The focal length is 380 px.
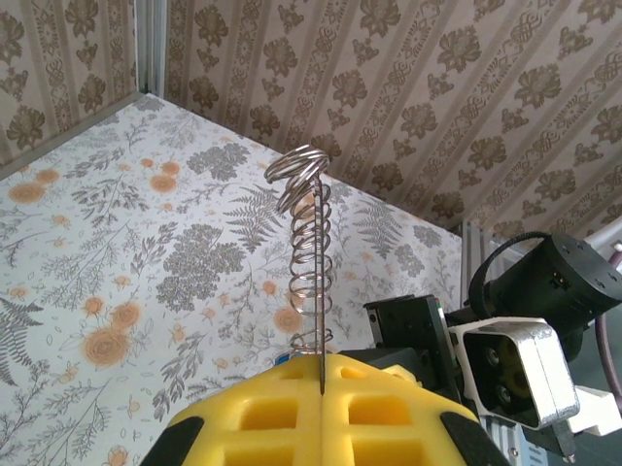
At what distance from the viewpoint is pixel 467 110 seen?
0.659m

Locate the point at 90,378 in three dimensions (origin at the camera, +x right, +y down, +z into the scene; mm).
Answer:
(-237, 154, 398)

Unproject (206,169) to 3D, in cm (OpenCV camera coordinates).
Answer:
(-19.1, -11.4, 66.9)

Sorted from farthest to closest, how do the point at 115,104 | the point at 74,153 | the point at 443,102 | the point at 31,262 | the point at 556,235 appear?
the point at 115,104 > the point at 443,102 > the point at 74,153 > the point at 31,262 > the point at 556,235

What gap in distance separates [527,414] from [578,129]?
63.1 centimetres

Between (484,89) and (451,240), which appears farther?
(451,240)

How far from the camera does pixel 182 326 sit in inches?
18.37

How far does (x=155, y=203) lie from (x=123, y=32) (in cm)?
35.4

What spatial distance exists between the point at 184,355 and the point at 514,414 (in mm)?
370

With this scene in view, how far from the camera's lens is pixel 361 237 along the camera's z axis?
67.4cm

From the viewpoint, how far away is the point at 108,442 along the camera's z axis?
0.366m

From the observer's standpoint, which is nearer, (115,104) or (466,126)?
(466,126)

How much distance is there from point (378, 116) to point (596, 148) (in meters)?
0.374

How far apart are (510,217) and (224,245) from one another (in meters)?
0.571

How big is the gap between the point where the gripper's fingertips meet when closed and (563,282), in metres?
0.202

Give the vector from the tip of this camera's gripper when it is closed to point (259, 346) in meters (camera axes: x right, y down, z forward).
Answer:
(-0.072, 0.109, 0.387)

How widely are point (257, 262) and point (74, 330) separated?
244 mm

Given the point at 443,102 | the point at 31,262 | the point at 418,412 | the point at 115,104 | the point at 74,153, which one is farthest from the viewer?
the point at 115,104

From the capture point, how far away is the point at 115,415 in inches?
15.08

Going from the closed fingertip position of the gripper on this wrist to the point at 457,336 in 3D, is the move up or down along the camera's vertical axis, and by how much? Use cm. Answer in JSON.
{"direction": "down", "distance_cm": 2.2}

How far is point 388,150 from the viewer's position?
753 millimetres

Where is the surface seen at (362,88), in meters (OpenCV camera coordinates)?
(0.087, -0.265, 0.690)

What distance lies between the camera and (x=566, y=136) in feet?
2.097

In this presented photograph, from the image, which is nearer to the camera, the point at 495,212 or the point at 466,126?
the point at 466,126

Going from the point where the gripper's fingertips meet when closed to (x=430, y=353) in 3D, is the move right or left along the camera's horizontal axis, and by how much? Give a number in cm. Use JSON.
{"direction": "right", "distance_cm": 6.5}

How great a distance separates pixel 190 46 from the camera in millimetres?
740

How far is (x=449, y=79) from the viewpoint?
2.088 feet
